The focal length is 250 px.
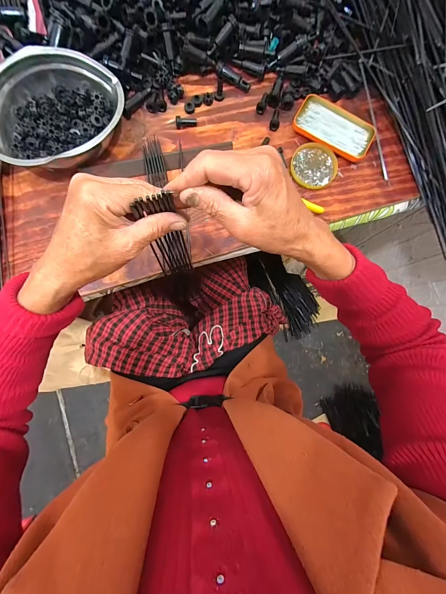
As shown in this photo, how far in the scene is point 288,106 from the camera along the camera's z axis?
47.5cm

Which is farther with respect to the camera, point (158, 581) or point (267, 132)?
point (267, 132)

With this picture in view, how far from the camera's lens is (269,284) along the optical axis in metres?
1.21

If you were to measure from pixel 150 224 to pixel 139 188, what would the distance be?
0.104ft

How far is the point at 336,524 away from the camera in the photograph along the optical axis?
0.460ft

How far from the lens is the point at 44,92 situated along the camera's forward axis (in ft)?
1.43

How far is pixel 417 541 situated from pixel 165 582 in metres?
0.14

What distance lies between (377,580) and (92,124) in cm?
61.2

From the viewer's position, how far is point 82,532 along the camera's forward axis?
0.496 ft

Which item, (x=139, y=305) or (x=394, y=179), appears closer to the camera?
(x=394, y=179)

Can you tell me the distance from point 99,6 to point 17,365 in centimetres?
58.8

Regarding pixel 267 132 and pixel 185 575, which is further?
pixel 267 132

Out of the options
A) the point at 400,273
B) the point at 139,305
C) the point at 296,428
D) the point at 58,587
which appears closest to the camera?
the point at 58,587

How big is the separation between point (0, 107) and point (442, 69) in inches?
28.64

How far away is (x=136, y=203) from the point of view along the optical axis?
210 millimetres

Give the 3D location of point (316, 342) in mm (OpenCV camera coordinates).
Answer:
(442, 216, 1189)

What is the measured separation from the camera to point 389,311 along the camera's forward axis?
0.26 metres

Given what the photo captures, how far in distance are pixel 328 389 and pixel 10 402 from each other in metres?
1.18

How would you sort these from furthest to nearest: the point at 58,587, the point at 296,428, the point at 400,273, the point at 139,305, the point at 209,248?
1. the point at 400,273
2. the point at 139,305
3. the point at 209,248
4. the point at 296,428
5. the point at 58,587

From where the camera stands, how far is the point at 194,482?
200mm

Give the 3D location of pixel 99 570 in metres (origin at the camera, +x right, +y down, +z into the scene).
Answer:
(-0.065, 0.145, 0.133)

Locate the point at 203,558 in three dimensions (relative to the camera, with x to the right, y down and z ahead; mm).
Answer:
(-11, 150, 144)

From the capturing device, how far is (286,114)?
18.92 inches
